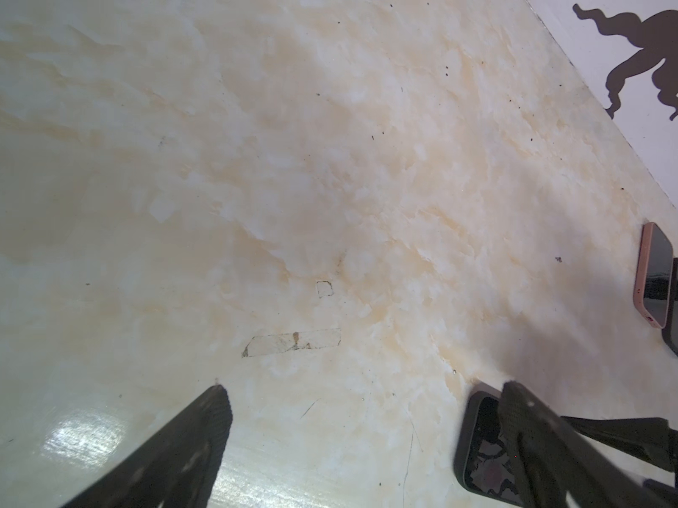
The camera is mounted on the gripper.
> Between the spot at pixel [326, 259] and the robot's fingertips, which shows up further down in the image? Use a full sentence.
In the image, the robot's fingertips appear further down.
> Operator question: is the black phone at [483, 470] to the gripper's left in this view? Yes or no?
no
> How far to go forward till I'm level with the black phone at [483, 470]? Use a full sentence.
The gripper's remaining advance to be level with the black phone at [483, 470] is 2.9 inches.
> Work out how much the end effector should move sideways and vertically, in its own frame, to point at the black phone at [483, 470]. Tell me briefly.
It's 4.2 inches right and 7.4 inches down.
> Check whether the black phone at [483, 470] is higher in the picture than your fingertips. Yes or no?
No.
